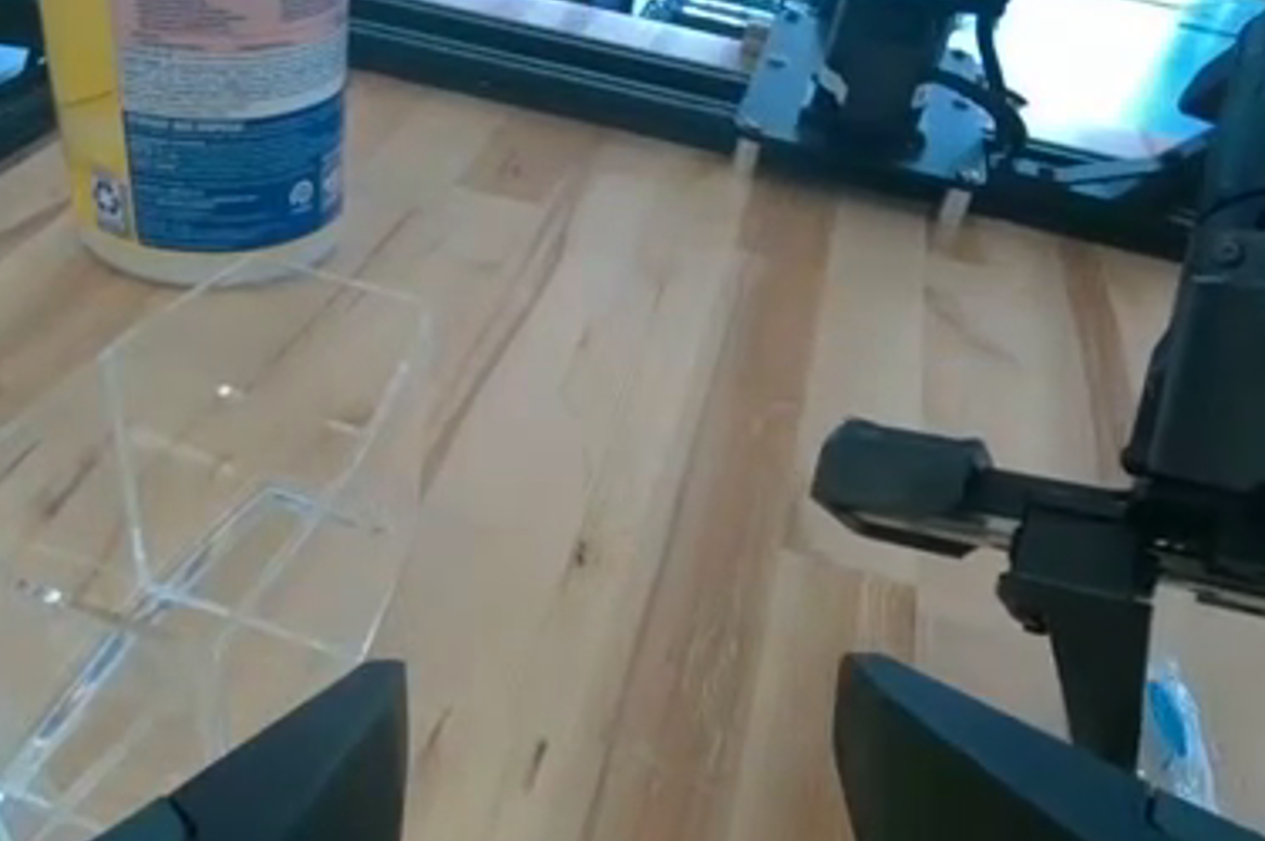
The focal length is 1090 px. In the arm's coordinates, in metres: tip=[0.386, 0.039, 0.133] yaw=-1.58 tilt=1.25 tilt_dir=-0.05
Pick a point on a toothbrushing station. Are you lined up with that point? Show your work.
Toothbrushing station: pixel (243, 506)
Spot straight below the gripper: below the picture
Offset right in the picture ≈ -0.084 m
Offset up in the picture ≈ 0.185 m
Picture right, in the arm's axes = (cos(yaw), sin(yaw)) = (cos(-1.58), sin(-1.58)) = (-0.009, -1.000)
Picture up, in the arm's axes = (-sin(yaw), cos(yaw)) = (1.000, -0.009)
Move = offset right × picture right + offset up × picture up = -0.084 × (-0.009, -1.000) + 0.185 × (1.000, -0.009) = (0.186, 0.082) m
Target = tip + move = (0.386, 0.039) + (0.186, 0.082) = (0.572, 0.121) m
Distance to move = √(0.186² + 0.082²) = 0.203 m
Lined up (within 0.02 m)? 0.203 ≥ 0.02, so no
